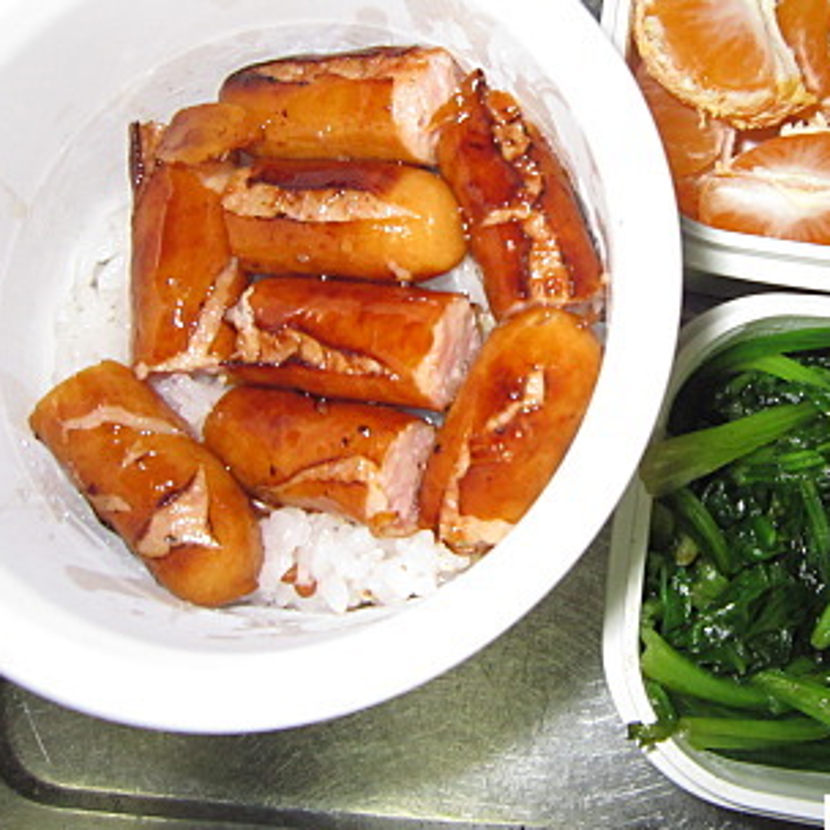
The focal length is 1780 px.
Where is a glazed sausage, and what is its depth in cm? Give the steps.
Location: (178, 263)
Opposite edges: (159, 129), (184, 369)
Size in pixels = sqrt((184 - 159)^2 + (369 - 129)^2) = 241 px
True size ≈ 3.7 cm
Distance = focal length * true size / size in pixels = 1780 * 3.7 / 241 = 27.3 cm
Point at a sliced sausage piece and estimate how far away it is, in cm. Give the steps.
Location: (353, 339)
Opposite edges: (233, 326), (473, 350)
Size in pixels = sqrt((473 - 233)^2 + (350 - 326)^2) = 241 px
True size ≈ 3.6 cm
Distance = focal length * true size / size in pixels = 1780 * 3.6 / 241 = 26.6 cm
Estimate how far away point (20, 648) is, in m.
0.241
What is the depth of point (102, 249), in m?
0.289
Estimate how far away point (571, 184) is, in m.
0.270
